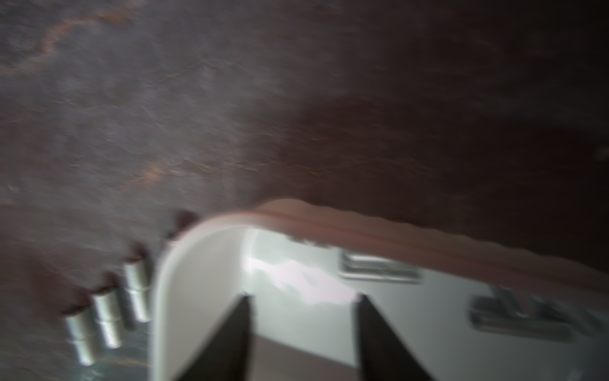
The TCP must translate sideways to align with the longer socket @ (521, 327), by 4.9 inches to the right.
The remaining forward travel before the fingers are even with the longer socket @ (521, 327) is 0.5 inches.
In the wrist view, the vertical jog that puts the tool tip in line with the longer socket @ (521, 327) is 1.3 inches down.
